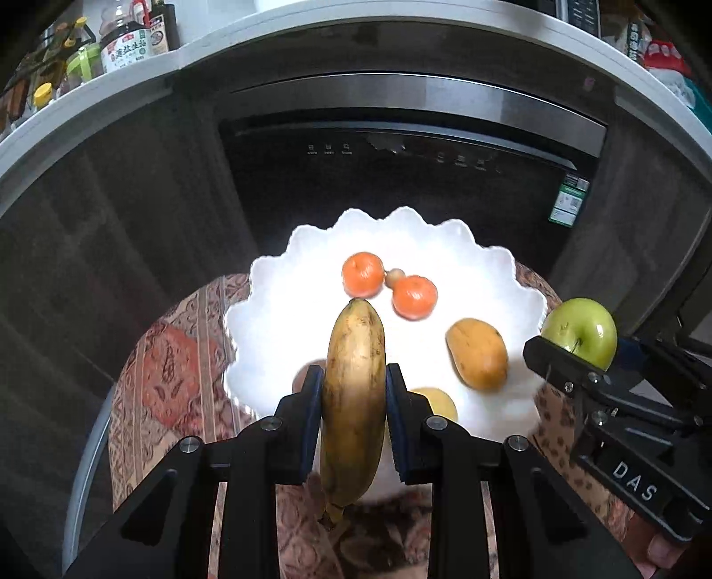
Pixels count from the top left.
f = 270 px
distance from camera to pixel <575, 254>? Use inches. A rough figure will do. Just the number.
Answer:
14
What's nearer the camera in this picture, pixel <378, 528> or pixel <216, 229>?
Answer:
pixel <378, 528>
Is pixel <380, 396> at less than 7 inches from the camera?
Answer:
yes
